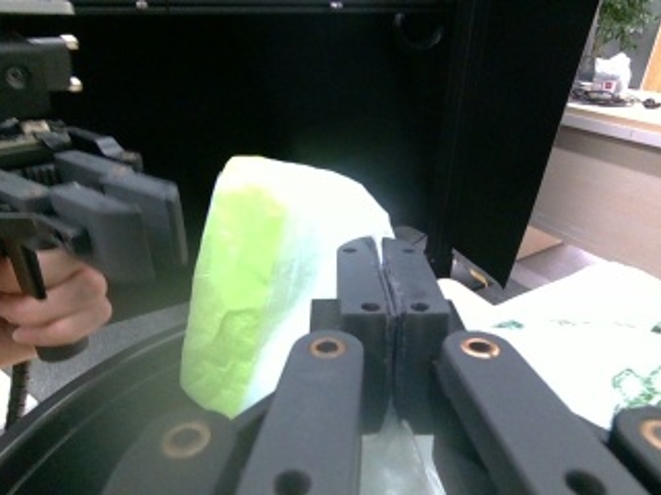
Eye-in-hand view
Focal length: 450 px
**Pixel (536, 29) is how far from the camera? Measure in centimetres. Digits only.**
128

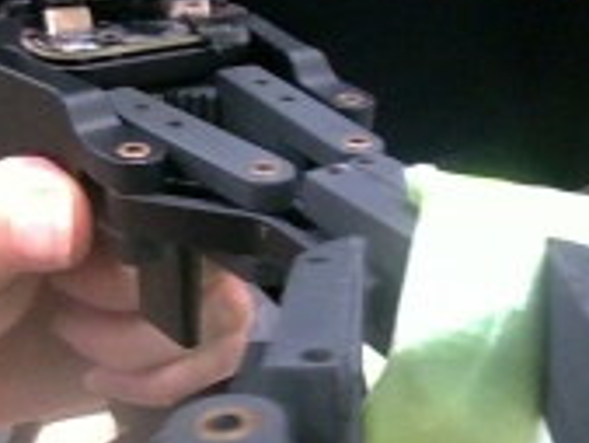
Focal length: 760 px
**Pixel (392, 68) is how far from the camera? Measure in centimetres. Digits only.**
141

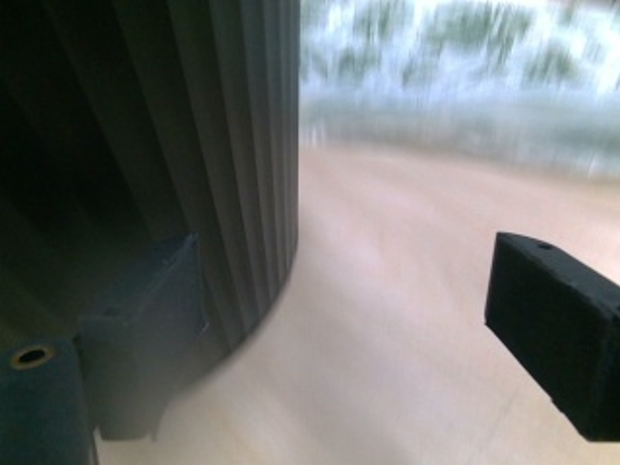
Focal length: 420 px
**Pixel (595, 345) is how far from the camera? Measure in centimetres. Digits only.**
7

